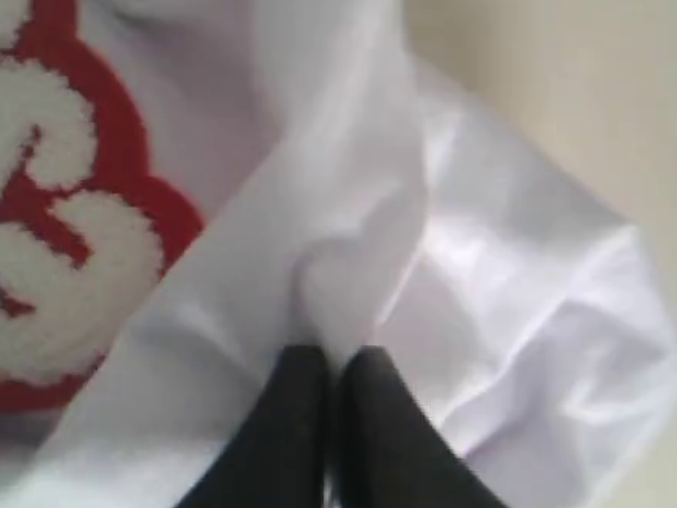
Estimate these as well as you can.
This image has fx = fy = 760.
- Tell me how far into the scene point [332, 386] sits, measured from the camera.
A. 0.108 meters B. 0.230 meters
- A.
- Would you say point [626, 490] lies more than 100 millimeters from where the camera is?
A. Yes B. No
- A.
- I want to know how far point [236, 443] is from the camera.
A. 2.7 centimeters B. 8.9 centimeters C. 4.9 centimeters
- B.
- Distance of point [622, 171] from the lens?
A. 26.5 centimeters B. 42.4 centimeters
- A.
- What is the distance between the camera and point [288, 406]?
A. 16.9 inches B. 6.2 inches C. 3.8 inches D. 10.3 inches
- C.
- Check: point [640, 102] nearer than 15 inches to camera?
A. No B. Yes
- B.
